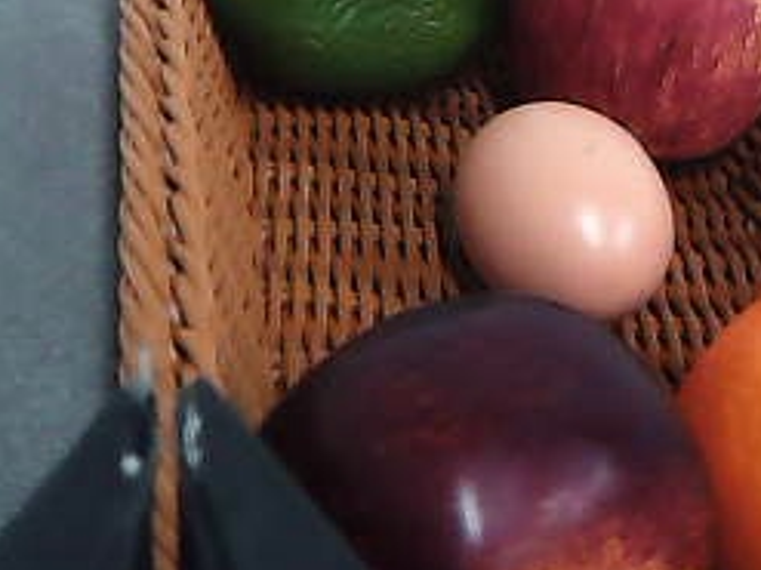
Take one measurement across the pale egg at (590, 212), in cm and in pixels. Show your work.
Physical size: about 4.5 cm
Edge pixels: (458, 176), (672, 235)
Size in the image = sqrt((672 - 458)^2 + (235 - 176)^2) = 222 px
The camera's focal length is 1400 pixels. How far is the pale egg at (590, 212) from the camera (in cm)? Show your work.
Distance from the camera = focal length * physical size / size in the image = 1400 * 4.5 / 222 = 28.4 cm
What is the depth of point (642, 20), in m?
0.331
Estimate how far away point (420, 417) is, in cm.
20.0
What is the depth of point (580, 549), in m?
0.189
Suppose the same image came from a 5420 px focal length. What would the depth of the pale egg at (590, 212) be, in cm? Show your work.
Distance from the camera = focal length * physical size / size in the image = 5420 * 4.5 / 222 = 109.9 cm
